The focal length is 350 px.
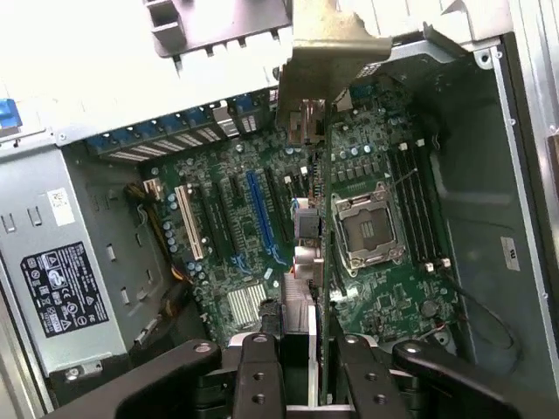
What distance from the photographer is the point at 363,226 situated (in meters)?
0.406

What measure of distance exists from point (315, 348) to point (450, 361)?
4.1cm

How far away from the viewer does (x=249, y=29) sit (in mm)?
401

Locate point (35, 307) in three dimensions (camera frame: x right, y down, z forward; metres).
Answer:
(-0.184, 0.071, 0.257)

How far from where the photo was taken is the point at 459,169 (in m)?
0.354

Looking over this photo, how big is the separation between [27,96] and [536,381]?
2.011 ft

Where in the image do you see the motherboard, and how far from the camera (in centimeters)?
(384, 298), 41.6 centimeters

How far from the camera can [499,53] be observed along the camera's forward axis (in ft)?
0.822

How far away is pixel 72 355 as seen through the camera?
0.262m

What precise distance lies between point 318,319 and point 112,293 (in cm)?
20.5

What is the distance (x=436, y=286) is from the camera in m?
0.418

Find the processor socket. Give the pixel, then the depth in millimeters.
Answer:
(367, 229), 407 millimeters

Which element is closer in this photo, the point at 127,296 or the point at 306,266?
the point at 306,266

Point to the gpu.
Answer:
(316,263)

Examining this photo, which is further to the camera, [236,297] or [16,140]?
[236,297]

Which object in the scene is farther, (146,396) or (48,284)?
(48,284)

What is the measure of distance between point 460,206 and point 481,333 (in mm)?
151

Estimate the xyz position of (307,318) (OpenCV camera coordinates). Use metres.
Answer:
(0.010, 0.038, 0.125)

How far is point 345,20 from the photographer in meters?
0.083

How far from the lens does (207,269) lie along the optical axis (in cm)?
40.6
